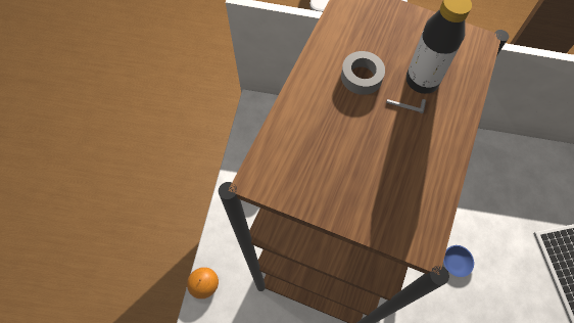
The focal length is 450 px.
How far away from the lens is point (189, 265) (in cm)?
198.1

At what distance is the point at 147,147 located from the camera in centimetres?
220.8

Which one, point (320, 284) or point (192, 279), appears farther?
point (192, 279)

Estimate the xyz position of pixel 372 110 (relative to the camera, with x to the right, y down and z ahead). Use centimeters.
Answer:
(10.5, -6.2, 54.7)

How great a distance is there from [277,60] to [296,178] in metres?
0.731

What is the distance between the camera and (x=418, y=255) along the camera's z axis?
18.64 inches

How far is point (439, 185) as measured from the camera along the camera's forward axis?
0.505 metres

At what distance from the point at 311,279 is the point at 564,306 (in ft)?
2.183

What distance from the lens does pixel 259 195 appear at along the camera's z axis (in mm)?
503

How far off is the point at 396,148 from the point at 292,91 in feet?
0.481

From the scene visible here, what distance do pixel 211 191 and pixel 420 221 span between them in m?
1.697

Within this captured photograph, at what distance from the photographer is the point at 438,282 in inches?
18.17

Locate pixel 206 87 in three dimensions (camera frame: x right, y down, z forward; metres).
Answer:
(-0.405, -0.380, 2.345)

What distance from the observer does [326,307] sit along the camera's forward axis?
1056 mm

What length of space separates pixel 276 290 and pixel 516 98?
0.780 metres

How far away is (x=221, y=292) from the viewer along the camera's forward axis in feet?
3.574

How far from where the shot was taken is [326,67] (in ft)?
1.880

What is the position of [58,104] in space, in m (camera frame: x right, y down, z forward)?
(-1.093, -0.278, 2.306)

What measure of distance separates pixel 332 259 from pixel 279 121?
253 mm
